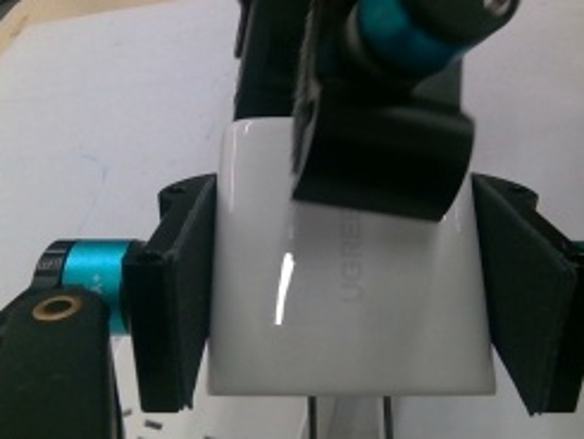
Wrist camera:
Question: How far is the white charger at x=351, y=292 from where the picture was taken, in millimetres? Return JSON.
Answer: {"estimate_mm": 91}

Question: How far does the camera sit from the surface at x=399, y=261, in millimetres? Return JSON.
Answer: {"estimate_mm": 92}

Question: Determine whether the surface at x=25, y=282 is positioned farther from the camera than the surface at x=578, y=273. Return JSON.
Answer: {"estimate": true}

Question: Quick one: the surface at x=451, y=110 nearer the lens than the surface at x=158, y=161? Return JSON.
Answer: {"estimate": true}

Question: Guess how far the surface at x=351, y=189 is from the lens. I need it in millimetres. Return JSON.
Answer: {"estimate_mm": 84}

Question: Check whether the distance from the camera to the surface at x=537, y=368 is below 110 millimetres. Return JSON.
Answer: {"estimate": true}

